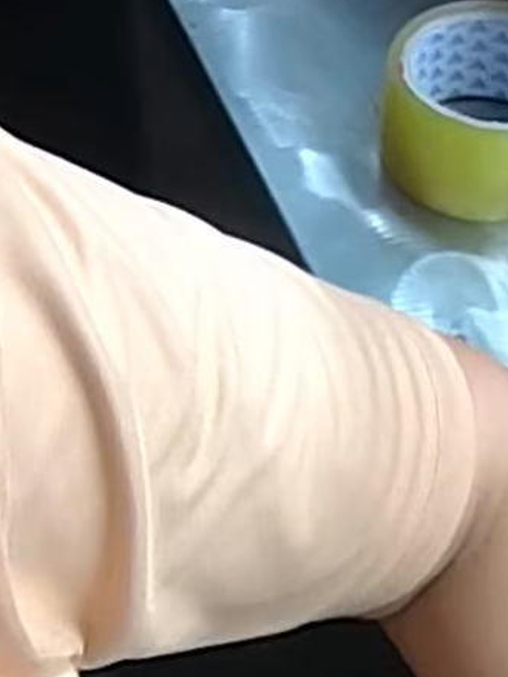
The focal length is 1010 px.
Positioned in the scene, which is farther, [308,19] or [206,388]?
[308,19]

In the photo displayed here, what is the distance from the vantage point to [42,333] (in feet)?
0.668

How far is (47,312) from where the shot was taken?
203mm

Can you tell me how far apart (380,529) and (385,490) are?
0.011 m

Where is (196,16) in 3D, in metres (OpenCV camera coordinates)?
(-0.033, -0.189, 0.575)

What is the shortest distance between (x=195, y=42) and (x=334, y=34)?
7.9cm

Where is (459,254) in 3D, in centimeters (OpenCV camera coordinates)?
(9.5, -4.0, 47.5)

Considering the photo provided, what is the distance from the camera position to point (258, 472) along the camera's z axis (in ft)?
0.840

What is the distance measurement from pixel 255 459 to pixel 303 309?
0.048 m

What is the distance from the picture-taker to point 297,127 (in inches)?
20.48

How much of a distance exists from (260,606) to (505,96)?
0.333 meters

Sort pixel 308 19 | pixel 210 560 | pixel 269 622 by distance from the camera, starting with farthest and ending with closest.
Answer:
1. pixel 308 19
2. pixel 269 622
3. pixel 210 560

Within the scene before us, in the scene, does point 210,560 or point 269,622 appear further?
point 269,622

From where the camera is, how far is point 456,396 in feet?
1.027

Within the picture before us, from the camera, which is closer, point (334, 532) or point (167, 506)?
point (167, 506)

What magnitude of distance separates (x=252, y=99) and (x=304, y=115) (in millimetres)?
30

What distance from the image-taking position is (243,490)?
0.256m

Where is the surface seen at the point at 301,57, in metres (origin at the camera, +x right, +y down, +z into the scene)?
(0.027, -0.155, 0.546)

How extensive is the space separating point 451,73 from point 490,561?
283 millimetres

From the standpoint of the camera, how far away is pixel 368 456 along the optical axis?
0.917 ft

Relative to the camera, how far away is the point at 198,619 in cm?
28.4

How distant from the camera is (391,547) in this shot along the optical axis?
11.70 inches

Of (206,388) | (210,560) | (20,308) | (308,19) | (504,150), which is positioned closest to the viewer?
(20,308)
